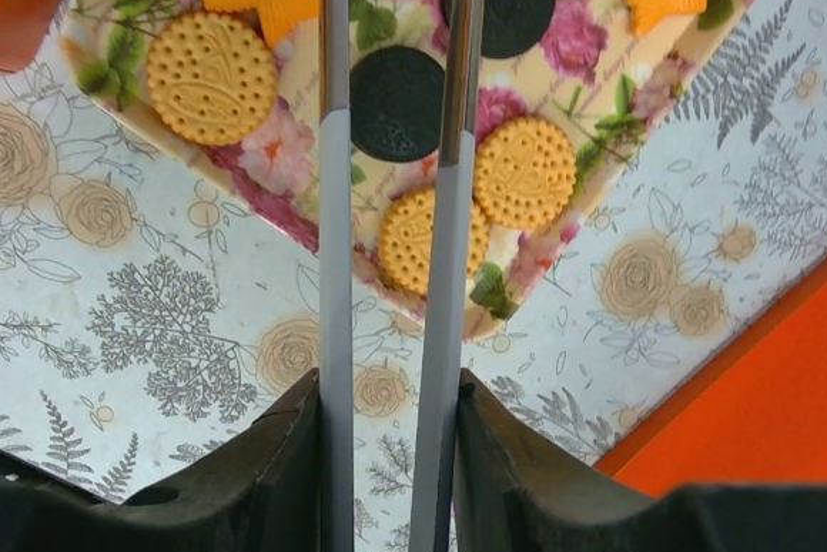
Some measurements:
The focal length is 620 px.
Is the floral tray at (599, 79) on the gripper's right or left side?
Right!
How far off are the gripper fingertips from the patterned cloth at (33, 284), in inches?
7.3 inches in a straight line.
From the jaws, how far left or right is the black cookie at (398, 72), in inches?
That's 0.1 inches to the right.
The black cookie at (398, 72): still ahead of the fingertips after they advance 10 inches in the direction they face? Answer yes or no.
no
